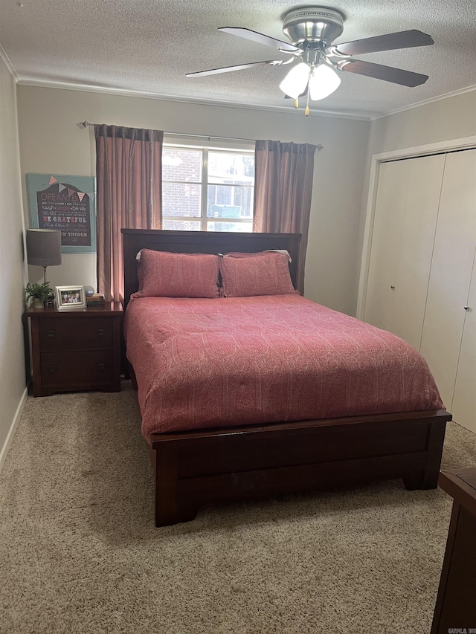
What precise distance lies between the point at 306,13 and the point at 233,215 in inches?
88.9

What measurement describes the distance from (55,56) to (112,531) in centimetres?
282

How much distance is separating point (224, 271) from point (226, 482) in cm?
201

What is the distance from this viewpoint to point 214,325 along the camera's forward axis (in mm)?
2707

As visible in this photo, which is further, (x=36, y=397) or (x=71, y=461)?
(x=36, y=397)

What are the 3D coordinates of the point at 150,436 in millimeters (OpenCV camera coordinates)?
(-384, 527, 2027)

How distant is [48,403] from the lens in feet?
11.1

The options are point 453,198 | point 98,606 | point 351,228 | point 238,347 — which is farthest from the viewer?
point 351,228

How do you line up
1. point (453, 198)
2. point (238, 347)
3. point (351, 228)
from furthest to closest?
point (351, 228) > point (453, 198) > point (238, 347)

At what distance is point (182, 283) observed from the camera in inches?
143

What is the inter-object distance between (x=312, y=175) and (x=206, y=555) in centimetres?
341

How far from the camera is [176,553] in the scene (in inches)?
76.1

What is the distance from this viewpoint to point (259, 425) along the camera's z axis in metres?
2.15

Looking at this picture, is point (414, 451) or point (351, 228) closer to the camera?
point (414, 451)

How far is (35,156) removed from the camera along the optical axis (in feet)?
12.1

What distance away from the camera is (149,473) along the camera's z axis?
2.51 m

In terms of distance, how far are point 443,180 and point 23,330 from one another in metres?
3.39

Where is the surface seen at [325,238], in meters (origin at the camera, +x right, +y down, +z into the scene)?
(0.86, -0.77, 4.51)

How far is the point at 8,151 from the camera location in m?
3.10

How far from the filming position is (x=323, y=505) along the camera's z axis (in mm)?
2297

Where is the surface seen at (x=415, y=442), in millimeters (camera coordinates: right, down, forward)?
(921, 653, 2395)

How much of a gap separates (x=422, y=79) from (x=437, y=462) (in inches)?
76.4

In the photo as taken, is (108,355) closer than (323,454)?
No
